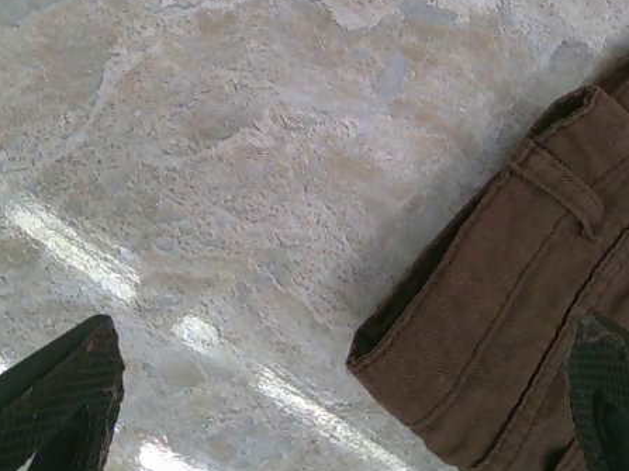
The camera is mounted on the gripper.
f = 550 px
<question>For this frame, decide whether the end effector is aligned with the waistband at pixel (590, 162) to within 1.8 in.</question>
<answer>nope</answer>
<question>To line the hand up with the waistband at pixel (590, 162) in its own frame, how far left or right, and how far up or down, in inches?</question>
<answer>Right: 3.8 in, down: 1.0 in.</answer>
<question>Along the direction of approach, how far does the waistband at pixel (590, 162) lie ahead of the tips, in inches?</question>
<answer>4.7 in.</answer>
